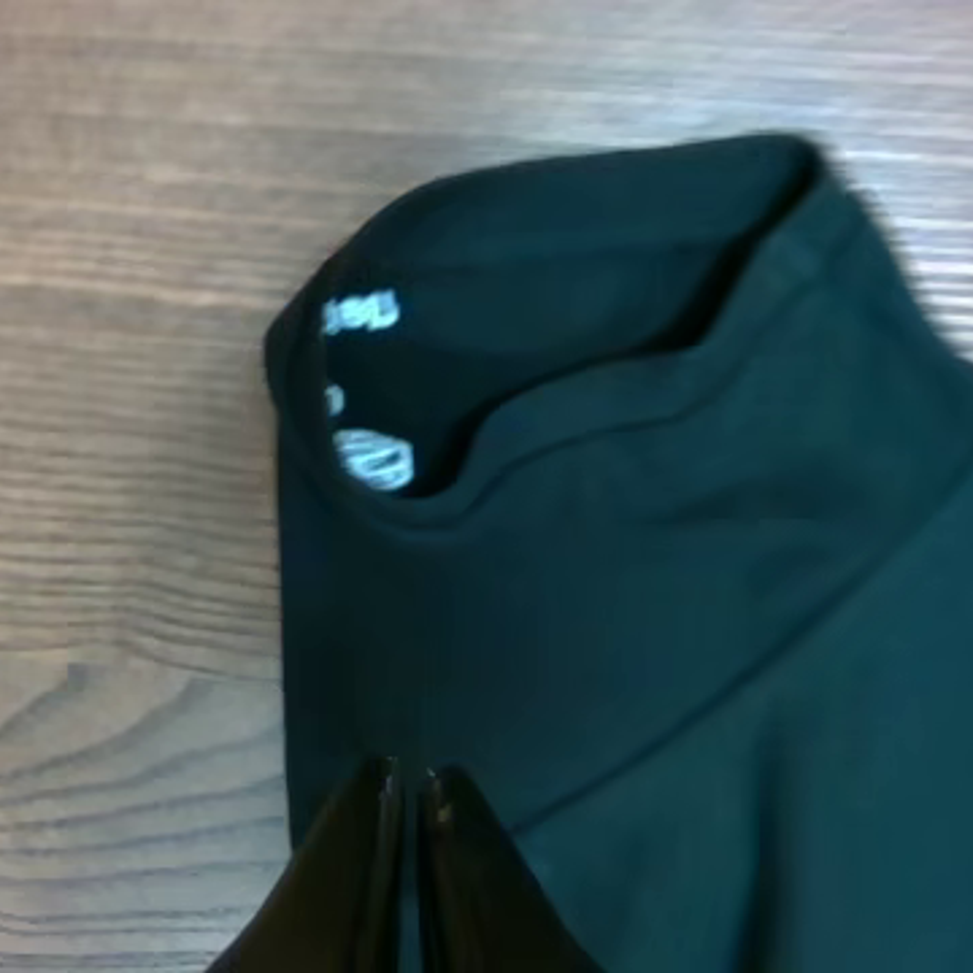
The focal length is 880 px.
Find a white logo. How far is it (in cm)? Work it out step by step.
Location: (374, 455)
Edge pixels: (341, 460), (412, 460)
Size in the image = 412 - 341 = 71 px
True size ≈ 1.6 cm
Depth = focal length × true size / size in the image = 880 × 1.6 / 71 = 19.8 cm
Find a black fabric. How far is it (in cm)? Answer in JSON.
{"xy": [812, 612], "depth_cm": 20.2}
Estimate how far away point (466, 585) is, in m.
0.205
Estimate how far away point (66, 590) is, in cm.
21.5
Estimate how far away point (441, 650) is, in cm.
20.8
